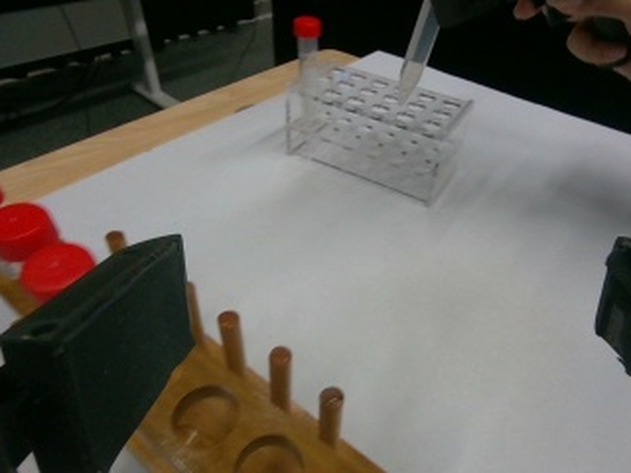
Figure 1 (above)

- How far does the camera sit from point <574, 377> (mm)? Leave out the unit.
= 255
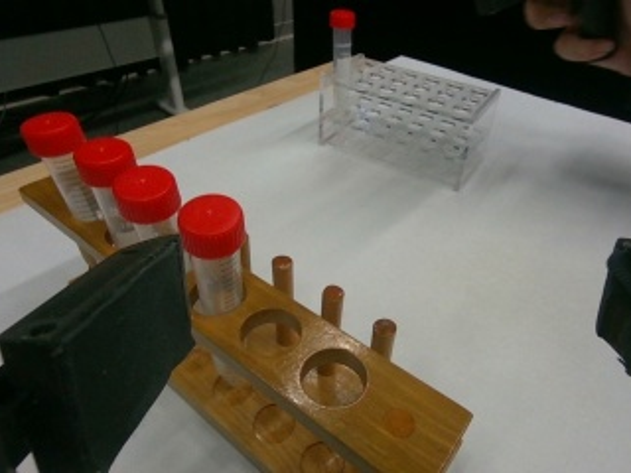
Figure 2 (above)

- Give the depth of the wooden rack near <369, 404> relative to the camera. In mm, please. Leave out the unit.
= 139
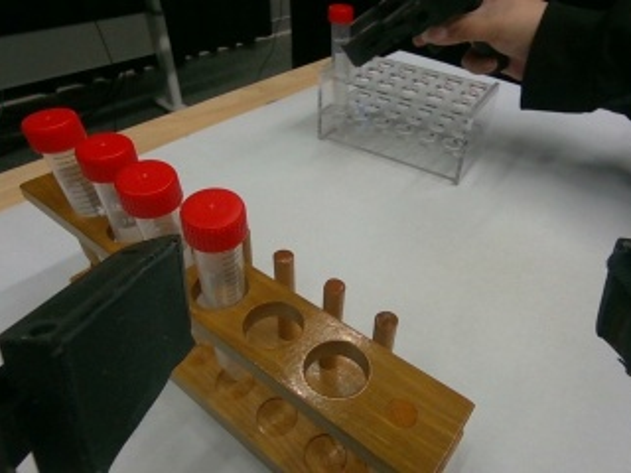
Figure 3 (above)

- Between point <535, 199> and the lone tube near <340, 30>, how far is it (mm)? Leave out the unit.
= 231
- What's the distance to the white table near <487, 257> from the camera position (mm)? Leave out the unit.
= 315
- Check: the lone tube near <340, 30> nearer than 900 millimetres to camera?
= Yes.
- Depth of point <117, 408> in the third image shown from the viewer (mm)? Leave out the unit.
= 68
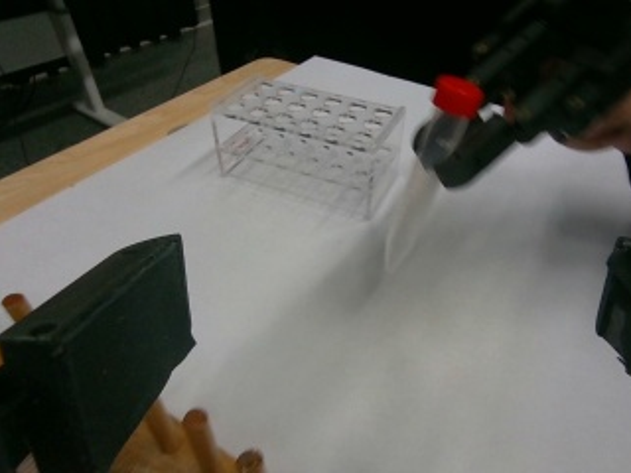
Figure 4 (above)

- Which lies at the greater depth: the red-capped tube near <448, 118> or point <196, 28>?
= point <196, 28>
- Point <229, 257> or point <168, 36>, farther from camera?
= point <168, 36>
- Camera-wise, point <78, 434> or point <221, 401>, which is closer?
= point <78, 434>
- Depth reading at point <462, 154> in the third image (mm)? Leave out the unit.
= 370
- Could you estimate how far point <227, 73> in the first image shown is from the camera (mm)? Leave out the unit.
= 2055
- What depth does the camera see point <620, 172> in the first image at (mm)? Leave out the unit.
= 426
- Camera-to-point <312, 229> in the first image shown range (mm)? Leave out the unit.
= 356
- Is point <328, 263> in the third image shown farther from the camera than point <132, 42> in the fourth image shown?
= No.
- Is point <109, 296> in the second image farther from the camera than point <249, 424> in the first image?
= No.
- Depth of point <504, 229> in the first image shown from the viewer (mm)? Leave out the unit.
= 359
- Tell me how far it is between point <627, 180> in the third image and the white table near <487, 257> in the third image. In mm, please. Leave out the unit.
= 208
